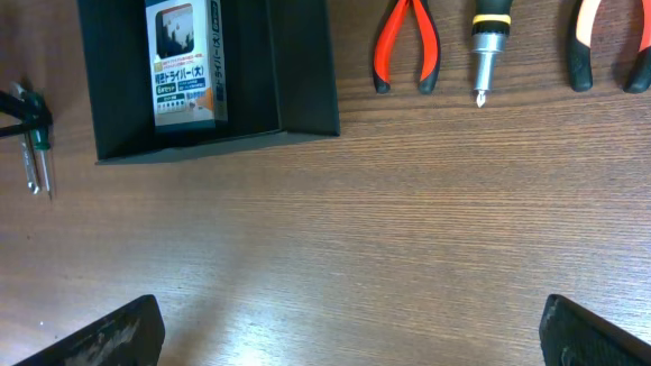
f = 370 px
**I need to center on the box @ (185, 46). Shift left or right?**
Left

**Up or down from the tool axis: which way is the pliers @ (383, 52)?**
Up

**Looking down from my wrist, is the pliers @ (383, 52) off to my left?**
No

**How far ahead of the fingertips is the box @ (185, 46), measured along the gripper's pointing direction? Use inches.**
11.3 in

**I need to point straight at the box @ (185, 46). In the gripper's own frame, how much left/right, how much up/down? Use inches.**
Left 6.3 in, then up 1.8 in

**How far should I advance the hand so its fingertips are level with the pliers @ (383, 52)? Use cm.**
22.7 cm

